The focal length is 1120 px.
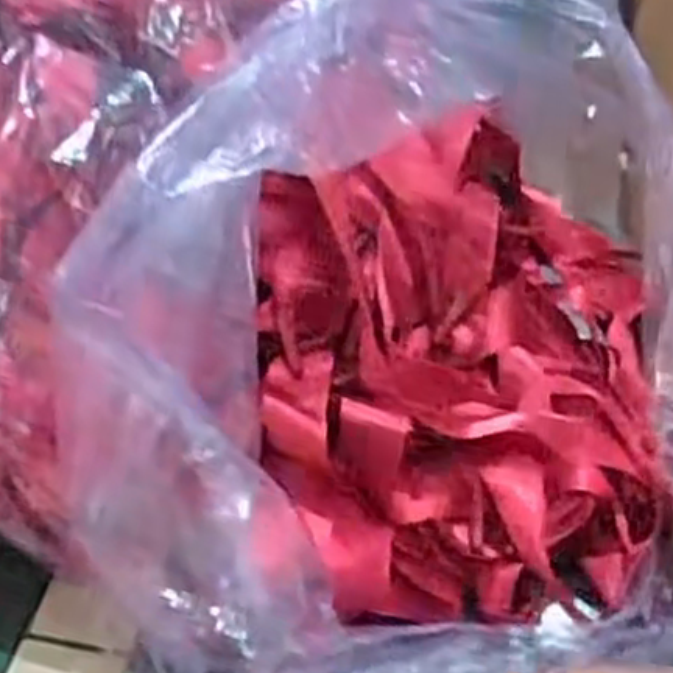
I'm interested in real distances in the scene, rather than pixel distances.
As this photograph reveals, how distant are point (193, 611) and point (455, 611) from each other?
0.327ft

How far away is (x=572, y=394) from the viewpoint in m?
0.41

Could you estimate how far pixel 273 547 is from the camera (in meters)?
0.33

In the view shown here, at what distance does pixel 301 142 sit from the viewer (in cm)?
35.0

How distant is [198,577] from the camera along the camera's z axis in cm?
32.7

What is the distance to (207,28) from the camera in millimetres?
396

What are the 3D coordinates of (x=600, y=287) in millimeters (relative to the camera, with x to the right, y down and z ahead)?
(115, -21, 481)

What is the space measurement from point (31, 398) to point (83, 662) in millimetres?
94

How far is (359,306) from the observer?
38.6 cm

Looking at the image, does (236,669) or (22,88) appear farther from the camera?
(22,88)

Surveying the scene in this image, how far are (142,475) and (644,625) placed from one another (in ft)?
0.61

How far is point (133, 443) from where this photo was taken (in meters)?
0.33

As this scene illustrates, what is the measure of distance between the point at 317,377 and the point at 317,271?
3.6 centimetres

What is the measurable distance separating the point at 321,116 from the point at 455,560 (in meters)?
0.15

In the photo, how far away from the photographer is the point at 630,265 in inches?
18.98

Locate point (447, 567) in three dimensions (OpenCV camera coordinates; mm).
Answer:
(38, 80, 382)

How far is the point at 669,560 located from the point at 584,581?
0.03 meters

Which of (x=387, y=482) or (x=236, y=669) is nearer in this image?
(x=236, y=669)

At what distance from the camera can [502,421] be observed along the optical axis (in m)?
0.39

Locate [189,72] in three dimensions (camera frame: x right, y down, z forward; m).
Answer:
(-0.049, -0.090, 0.405)

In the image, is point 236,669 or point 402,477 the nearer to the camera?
point 236,669
